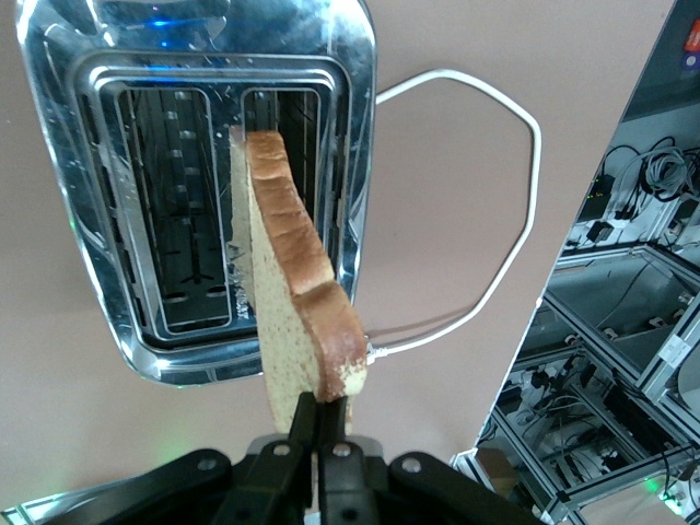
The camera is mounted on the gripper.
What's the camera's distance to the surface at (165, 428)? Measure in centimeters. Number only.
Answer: 55.1
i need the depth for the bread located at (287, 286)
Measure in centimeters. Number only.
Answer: 15.1
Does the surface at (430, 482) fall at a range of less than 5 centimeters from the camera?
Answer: Nope
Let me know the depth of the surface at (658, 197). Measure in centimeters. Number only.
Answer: 168.9
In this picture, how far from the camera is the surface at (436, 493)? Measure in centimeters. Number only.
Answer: 9.7
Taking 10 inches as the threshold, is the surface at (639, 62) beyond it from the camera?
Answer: Yep
